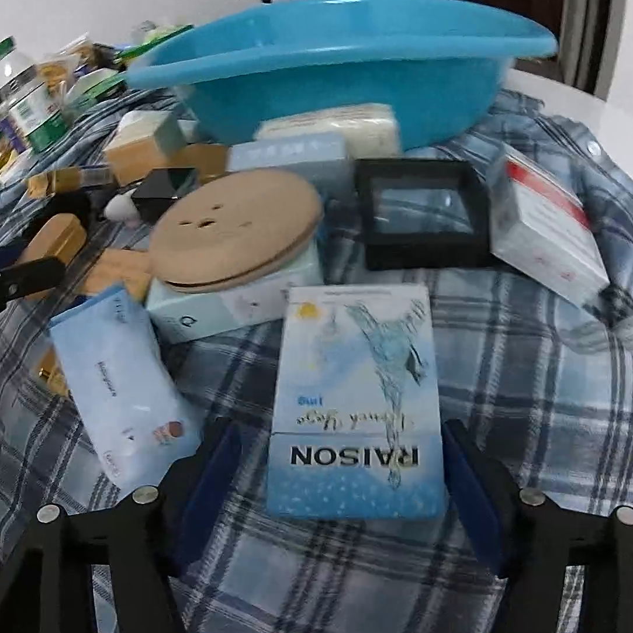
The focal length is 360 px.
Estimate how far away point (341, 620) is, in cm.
9.4
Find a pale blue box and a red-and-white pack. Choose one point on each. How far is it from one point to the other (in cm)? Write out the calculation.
Pale blue box: at (357, 447), depth: about 9.9 cm
Red-and-white pack: at (542, 234), depth: about 12.1 cm
Gap across the image: about 10.4 cm
Depth gap = 12.1 - 9.9 = 2.2 cm
Distance = sqrt(gap across the image^2 + depth gap^2) = sqrt(10.4^2 + 2.2^2) = 10.6 cm
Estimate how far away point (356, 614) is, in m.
0.10
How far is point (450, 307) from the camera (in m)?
0.15
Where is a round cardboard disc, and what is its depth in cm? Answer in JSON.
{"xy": [243, 225], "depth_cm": 13.6}
